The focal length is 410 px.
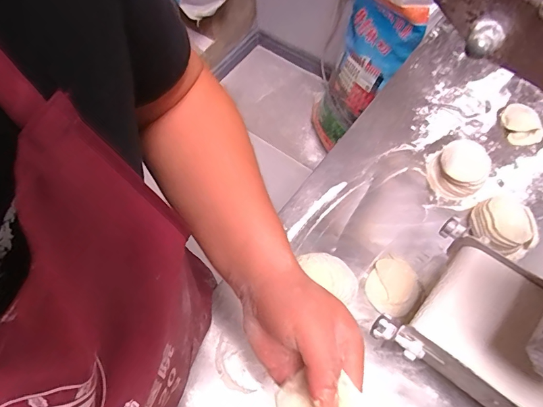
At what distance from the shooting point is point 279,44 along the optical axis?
1.823 meters

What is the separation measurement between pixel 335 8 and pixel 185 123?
4.562ft

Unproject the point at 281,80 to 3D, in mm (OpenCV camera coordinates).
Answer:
(42, -538, 1813)

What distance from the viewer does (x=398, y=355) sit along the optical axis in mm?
542

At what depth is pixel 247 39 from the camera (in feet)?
6.204

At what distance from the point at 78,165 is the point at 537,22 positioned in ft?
0.704

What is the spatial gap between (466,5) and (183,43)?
20.7 centimetres

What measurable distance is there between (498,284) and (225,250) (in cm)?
35.1

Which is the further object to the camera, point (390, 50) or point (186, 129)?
point (390, 50)

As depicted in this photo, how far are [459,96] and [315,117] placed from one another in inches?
35.95

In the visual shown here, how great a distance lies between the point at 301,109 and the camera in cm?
171.2

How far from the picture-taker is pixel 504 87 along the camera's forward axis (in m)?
0.749

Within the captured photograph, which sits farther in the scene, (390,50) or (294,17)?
(294,17)

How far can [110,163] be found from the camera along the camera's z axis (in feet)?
0.708

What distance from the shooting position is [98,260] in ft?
0.721

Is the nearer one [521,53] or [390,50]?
[521,53]

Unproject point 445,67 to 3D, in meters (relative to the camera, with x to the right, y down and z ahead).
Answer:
(0.316, -0.247, 0.777)

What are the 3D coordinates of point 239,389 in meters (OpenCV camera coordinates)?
(-0.042, 0.241, 0.517)

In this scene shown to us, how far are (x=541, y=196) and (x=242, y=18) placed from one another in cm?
148.0

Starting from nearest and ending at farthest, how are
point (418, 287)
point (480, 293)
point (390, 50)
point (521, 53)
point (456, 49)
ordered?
point (521, 53) → point (480, 293) → point (418, 287) → point (456, 49) → point (390, 50)

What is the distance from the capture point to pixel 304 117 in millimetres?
1695

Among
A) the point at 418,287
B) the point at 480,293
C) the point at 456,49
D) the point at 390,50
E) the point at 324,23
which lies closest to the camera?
the point at 480,293

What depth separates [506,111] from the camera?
729mm
